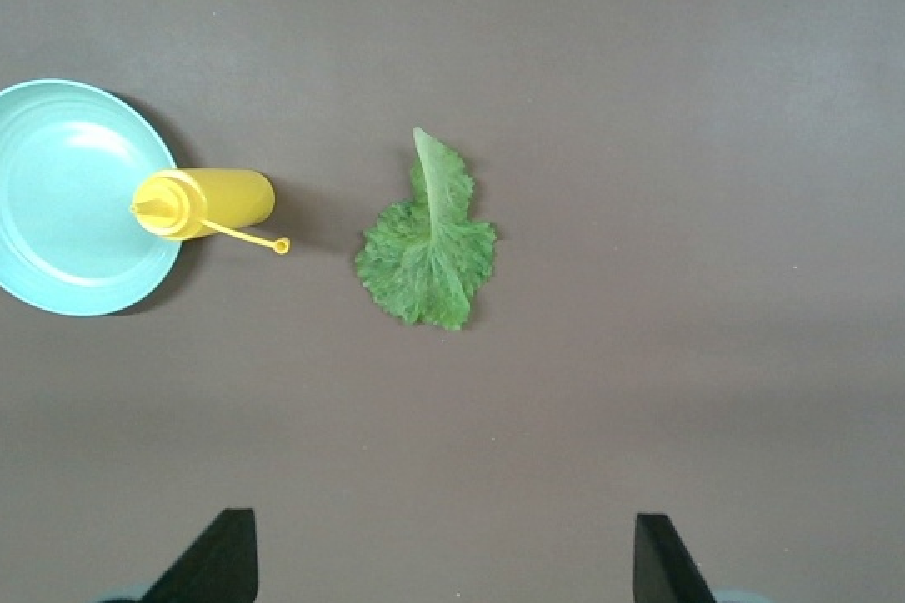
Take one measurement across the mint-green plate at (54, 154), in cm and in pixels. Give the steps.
Physical size ≈ 19.8 cm
Edges: (68, 80), (68, 313)
Size in pixels = 313 - 80 = 233 px
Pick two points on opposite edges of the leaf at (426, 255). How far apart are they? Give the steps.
Physical size ≈ 14.1 cm
Edges: (397, 317), (466, 173)
Size in pixels = sqrt((466 - 397)^2 + (317 - 173)^2) = 160 px
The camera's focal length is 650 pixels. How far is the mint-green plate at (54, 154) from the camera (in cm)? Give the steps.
Distance from the camera = focal length * physical size / size in pixels = 650 * 19.8 / 233 = 55.2 cm
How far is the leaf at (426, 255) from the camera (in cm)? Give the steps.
Distance from the camera = focal length * physical size / size in pixels = 650 * 14.1 / 160 = 57.3 cm
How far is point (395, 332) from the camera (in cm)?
58.7
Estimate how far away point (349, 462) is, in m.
0.612
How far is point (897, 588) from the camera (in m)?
0.633
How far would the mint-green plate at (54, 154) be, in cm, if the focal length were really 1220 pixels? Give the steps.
Distance from the camera = focal length * physical size / size in pixels = 1220 * 19.8 / 233 = 103.7 cm
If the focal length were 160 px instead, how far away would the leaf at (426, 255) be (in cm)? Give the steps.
Distance from the camera = focal length * physical size / size in pixels = 160 * 14.1 / 160 = 14.1 cm
